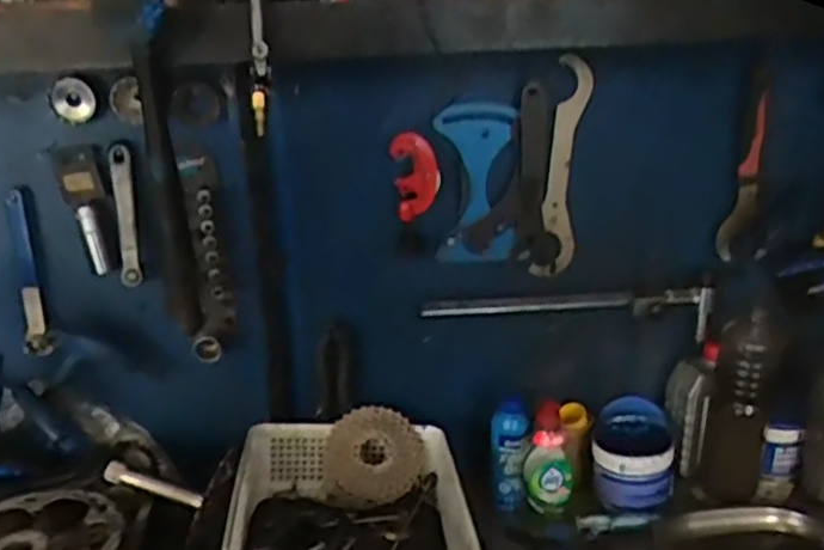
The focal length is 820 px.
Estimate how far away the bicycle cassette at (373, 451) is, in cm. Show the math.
Opposite edges: (322, 457), (425, 457)
Physical size across the line of sight ≈ 13.0 cm
Size in pixels = 425 − 322 = 103 px
Depth = focal length × physical size ÷ size in pixels = 820 × 13.0 ÷ 103 = 103.5 cm
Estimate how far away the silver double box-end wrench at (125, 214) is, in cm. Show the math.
Opposite edges: (117, 142), (133, 287)
Physical size across the line of sight ≈ 16.6 cm
Size in pixels = √((133 − 117)² + (287 − 142)²) = 146 px
Depth = focal length × physical size ÷ size in pixels = 820 × 16.6 ÷ 146 = 93.2 cm
